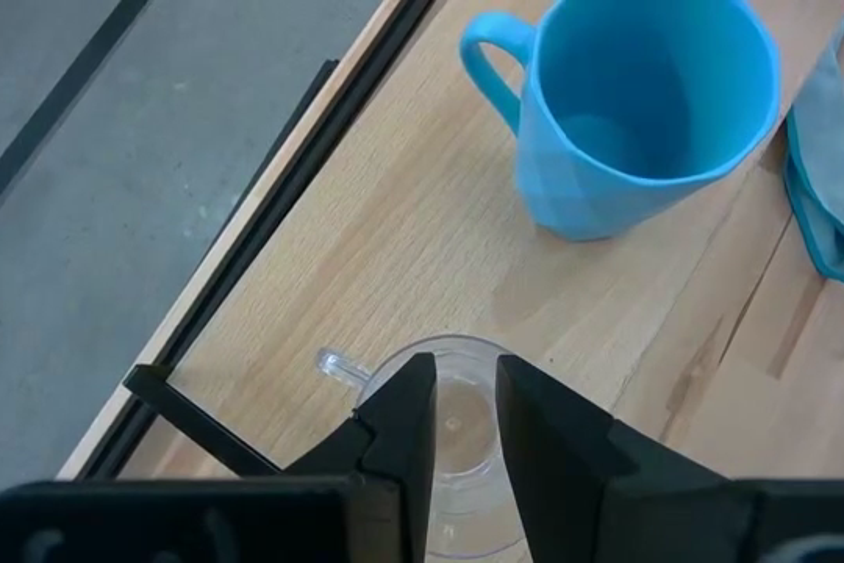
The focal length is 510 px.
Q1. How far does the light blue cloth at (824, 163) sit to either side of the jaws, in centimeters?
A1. The side offset from the fingertips to the light blue cloth at (824, 163) works out to 31.4 cm right.

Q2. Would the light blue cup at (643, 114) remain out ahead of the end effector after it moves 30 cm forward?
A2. No.

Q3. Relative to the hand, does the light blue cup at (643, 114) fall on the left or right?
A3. Relative to the end effector, the light blue cup at (643, 114) falls on the right.

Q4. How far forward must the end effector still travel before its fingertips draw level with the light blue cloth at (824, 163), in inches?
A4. Depth-wise, along the approach, the light blue cloth at (824, 163) lies in front of the fingers by 12.5 in.

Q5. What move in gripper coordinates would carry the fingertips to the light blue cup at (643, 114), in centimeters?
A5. In the end effector's own frame, reaching the light blue cup at (643, 114) takes a move of 9.6 cm right, 5.0 cm up and 15.8 cm forward.

